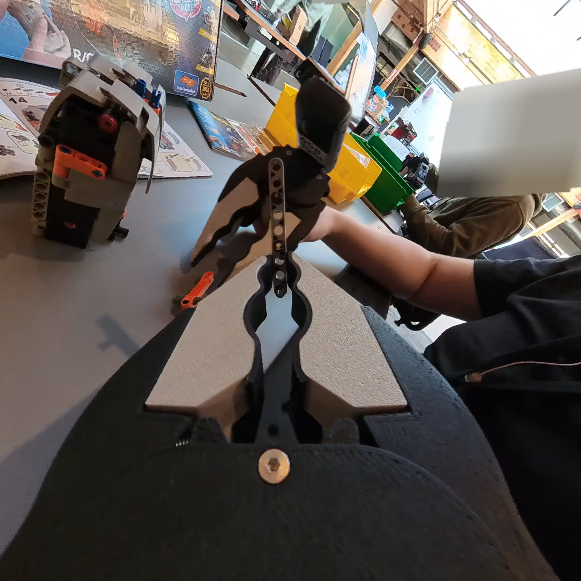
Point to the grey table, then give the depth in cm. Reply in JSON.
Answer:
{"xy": [50, 324], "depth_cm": 15.9}

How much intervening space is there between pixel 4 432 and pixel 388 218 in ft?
3.369

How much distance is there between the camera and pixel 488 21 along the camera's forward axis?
459.6 centimetres

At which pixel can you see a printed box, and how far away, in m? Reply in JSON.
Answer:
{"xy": [102, 15], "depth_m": 0.266}

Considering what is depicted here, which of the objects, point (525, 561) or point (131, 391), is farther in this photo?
point (131, 391)

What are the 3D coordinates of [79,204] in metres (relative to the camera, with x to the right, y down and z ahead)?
(-0.139, -0.057, 0.168)

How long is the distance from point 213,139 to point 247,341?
445mm

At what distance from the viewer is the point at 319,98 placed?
0.647 feet

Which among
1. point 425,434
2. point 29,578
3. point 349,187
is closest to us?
point 29,578

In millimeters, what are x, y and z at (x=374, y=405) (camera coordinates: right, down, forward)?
(20, 28, 66)

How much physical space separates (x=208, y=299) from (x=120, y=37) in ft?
1.278

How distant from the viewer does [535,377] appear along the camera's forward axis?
10.52 inches

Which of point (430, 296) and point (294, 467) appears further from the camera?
point (430, 296)

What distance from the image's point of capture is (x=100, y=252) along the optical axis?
0.203m

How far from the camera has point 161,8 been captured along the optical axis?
0.314 meters

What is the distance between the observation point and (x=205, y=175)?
1.171 ft

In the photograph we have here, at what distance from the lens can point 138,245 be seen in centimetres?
22.9

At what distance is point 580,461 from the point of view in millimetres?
211

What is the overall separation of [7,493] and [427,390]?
0.179 metres
